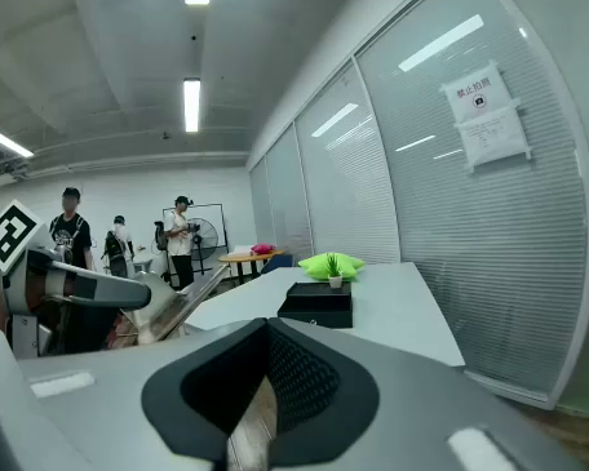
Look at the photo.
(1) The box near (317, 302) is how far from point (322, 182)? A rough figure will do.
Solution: About 1.5 m.
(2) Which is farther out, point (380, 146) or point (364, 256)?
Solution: Point (364, 256) is further.
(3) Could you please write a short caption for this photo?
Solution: A robot gripper faces a white table in a workspace where people stand in the background.
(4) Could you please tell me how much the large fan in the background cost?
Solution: Sorry, I can't tell its price from the photo.
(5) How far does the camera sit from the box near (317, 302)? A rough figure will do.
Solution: I'd estimate 0.7 m.
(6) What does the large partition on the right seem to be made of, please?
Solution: It seems to be made of glass panels set in light-coloured frames.
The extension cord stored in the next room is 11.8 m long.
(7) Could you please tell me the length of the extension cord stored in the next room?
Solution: 11.8 m
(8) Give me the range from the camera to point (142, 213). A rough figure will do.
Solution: 3.2 m or so.
